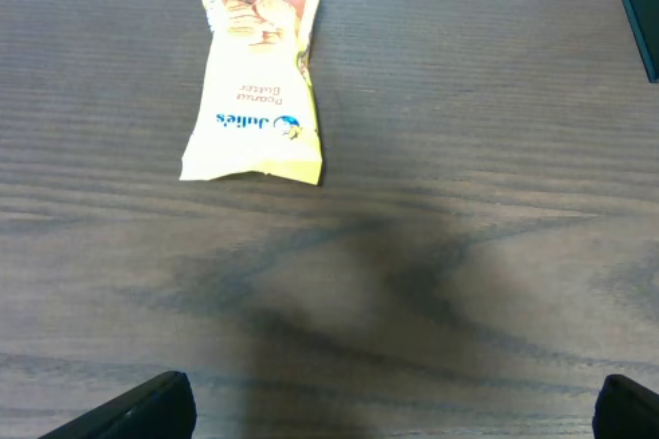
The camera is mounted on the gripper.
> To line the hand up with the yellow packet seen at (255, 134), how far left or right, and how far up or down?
Translate 6.4 centimetres to the left and 2.7 centimetres up.
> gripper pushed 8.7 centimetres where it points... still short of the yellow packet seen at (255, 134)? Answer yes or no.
Yes.
